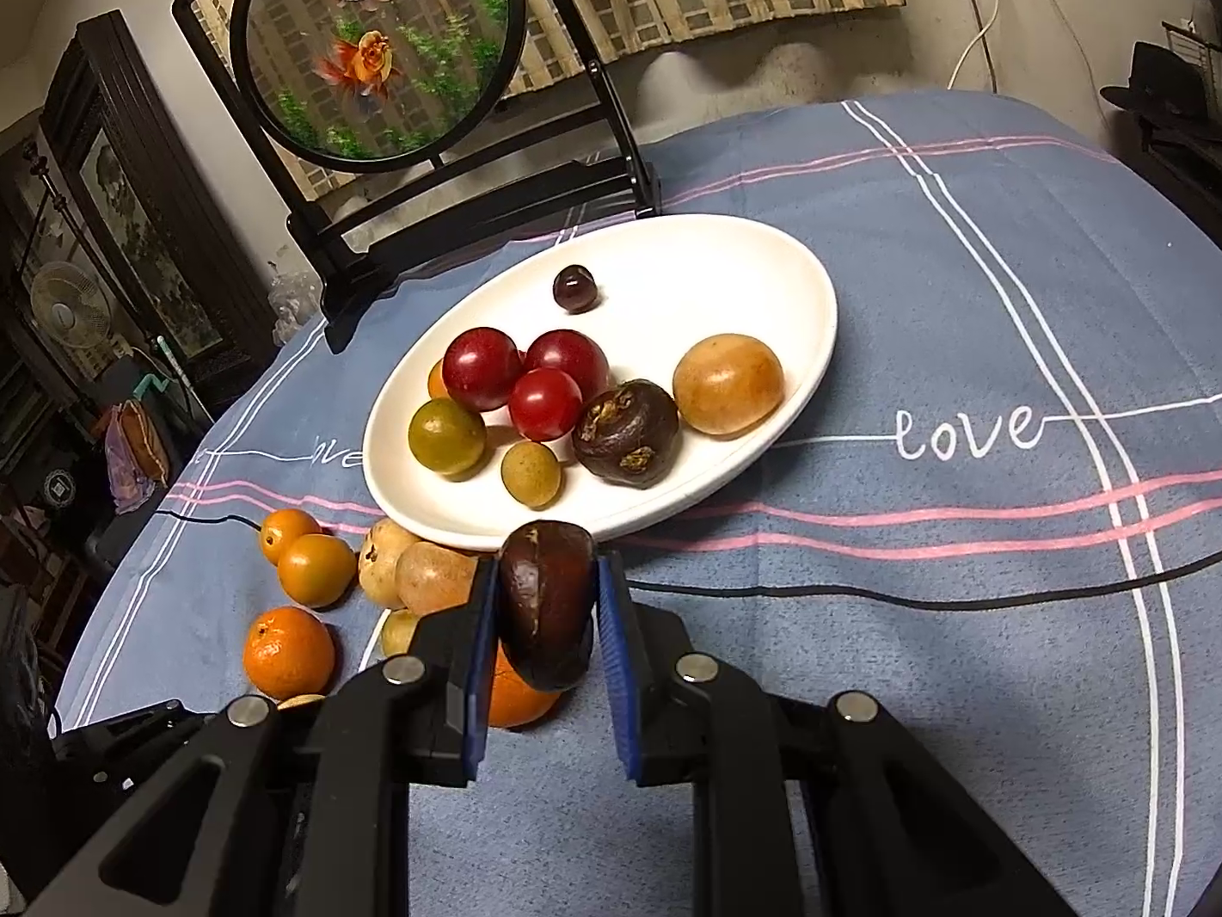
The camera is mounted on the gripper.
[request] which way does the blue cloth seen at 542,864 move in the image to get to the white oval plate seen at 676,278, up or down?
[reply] Up.
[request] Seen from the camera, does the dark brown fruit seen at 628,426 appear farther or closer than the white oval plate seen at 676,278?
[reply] Closer.
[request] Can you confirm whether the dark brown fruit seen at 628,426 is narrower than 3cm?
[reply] Nope.
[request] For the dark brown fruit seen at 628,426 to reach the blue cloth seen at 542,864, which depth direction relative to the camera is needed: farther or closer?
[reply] Closer.
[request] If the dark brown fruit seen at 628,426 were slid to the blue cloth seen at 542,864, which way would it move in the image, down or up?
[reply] Down.
